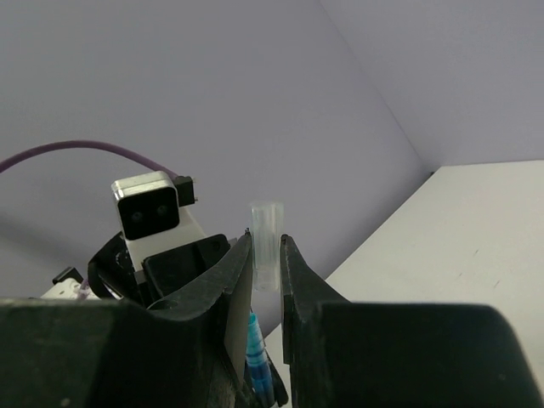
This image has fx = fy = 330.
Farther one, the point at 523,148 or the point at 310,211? point at 310,211
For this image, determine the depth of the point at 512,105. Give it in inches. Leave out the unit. 24.6
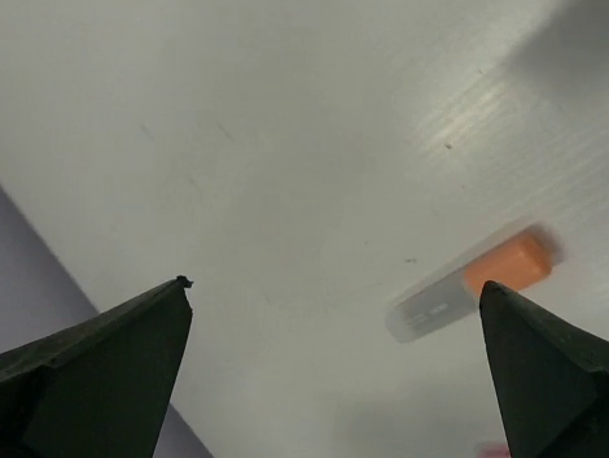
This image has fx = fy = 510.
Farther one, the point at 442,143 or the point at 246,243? point at 246,243
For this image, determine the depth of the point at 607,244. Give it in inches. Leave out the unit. 8.8
